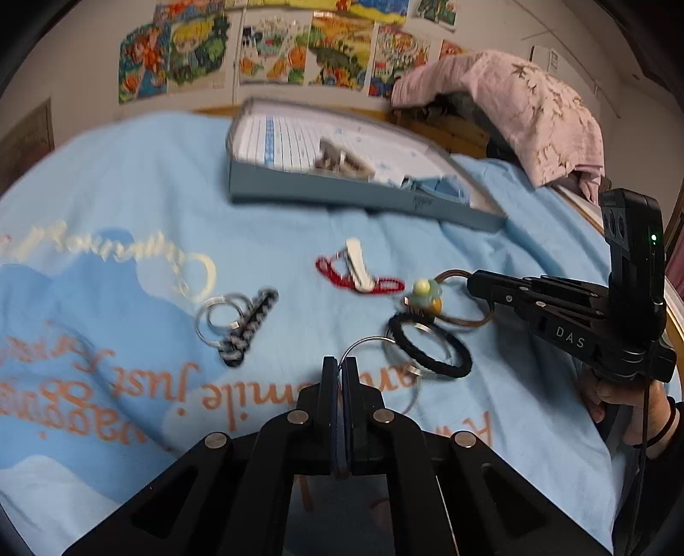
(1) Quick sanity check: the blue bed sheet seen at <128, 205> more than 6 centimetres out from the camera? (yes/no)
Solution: yes
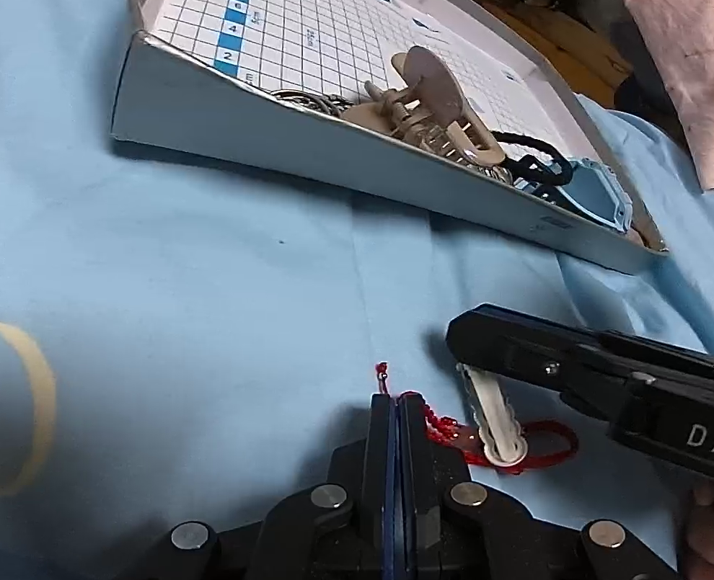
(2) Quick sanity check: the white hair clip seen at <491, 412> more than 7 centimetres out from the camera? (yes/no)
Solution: yes
